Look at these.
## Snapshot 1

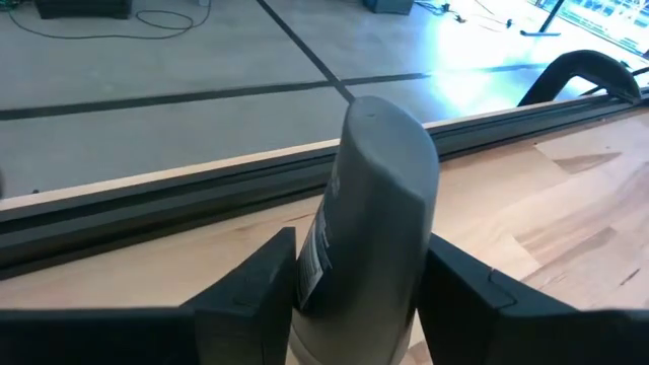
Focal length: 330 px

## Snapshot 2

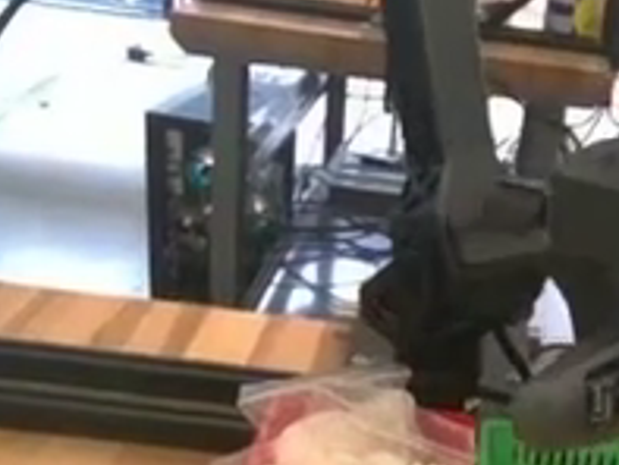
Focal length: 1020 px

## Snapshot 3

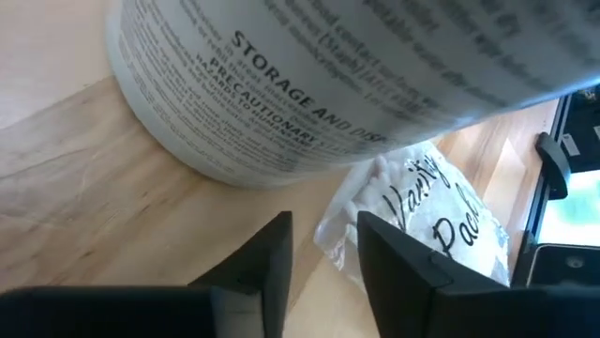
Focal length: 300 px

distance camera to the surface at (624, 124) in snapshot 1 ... 0.379 m
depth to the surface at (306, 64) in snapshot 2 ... 1.871 m
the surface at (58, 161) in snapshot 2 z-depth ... 3.673 m
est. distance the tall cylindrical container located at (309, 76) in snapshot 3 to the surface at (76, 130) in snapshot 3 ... 0.077 m
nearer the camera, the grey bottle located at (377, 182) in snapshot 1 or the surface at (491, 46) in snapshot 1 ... the grey bottle located at (377, 182) in snapshot 1
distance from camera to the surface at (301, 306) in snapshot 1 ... 0.092 m
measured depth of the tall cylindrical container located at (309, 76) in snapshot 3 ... 0.056 m
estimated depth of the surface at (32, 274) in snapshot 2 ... 2.845 m
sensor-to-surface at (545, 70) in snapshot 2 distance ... 1.766 m
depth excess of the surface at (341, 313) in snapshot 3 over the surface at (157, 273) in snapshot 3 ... 0.034 m
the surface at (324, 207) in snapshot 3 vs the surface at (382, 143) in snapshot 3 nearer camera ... the surface at (382, 143) in snapshot 3
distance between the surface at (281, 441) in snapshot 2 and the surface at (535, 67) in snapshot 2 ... 1.392 m
